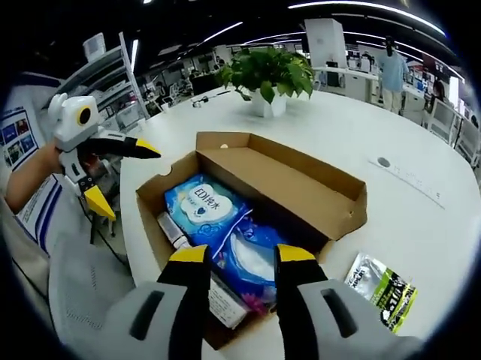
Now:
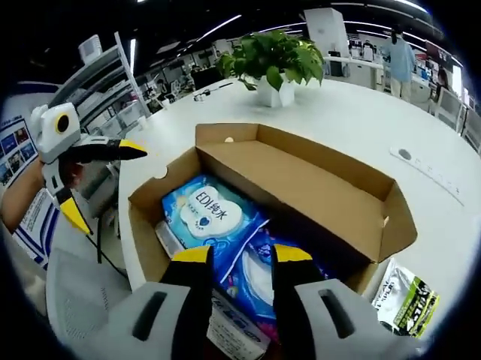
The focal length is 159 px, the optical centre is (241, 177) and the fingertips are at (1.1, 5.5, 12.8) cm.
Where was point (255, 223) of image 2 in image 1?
[241, 212]
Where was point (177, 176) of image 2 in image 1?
[179, 174]
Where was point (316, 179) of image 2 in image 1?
[293, 180]
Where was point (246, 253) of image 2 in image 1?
[234, 234]
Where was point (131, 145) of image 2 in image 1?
[146, 145]
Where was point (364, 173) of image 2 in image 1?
[336, 176]
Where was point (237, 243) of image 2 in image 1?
[227, 227]
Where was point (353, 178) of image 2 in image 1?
[327, 181]
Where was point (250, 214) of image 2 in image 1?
[238, 205]
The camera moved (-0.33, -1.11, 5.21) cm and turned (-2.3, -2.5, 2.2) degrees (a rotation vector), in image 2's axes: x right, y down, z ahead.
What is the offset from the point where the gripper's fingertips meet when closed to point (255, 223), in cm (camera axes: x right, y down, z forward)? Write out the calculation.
Same point in image 1: (241, 212)
Lens distortion: small
With the camera's turn undone = (241, 212) rotated by (2.3, 2.5, -2.2) degrees = (249, 205)
Shift in y = 205 - 223 = -18 px
Pixels from centre = 205 - 177 = 28 px
Depth = (focal length * move down - pixels from centre * move ahead) / shift = (159 * (-1.11) - 28 * 5.21) / (-18) = (-176.49 - 145.88) / (-18) = -322.37 / (-18) = 17.9 cm
Right of the camera: about 1.6 cm
Down from the camera: about 5.4 cm
Offset = (right, down, depth) - fingertips = (1.6, 5.4, 17.9) - (1.1, 5.5, 12.8) = (0.5, -0.1, 5.1) cm
Between the fingers? no
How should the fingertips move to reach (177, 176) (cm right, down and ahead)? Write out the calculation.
Same point in image 1: (179, 174)
Lens distortion: too large to triangulate
Depth: about 26.0 cm
Right of the camera: about -11.1 cm
Down from the camera: about -0.1 cm
Offset = (right, down, depth) - fingertips = (-11.1, -0.1, 26.0) - (1.1, 5.5, 12.8) = (-12.2, -5.6, 13.2) cm
Between the fingers? no
